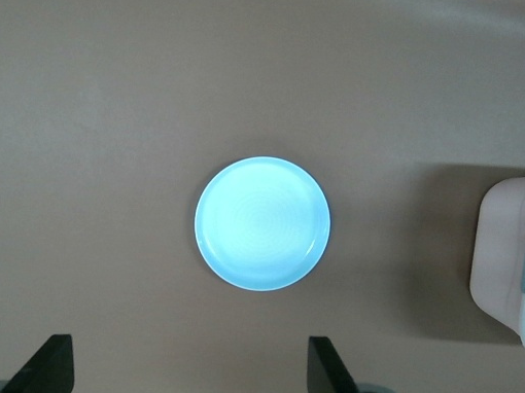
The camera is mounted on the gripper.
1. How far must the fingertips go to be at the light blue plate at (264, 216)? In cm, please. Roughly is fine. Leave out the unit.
41
